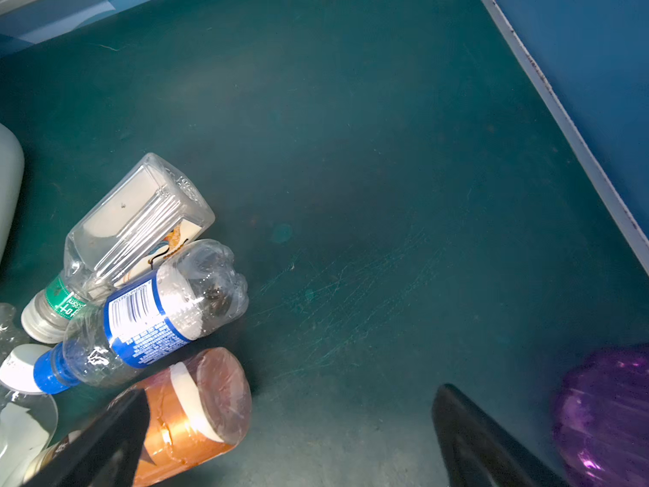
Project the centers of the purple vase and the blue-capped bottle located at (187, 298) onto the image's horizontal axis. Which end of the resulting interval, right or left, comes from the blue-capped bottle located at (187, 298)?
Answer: left
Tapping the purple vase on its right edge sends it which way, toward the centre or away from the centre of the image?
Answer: toward the centre
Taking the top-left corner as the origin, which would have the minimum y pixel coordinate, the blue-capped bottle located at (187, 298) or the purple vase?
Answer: the blue-capped bottle
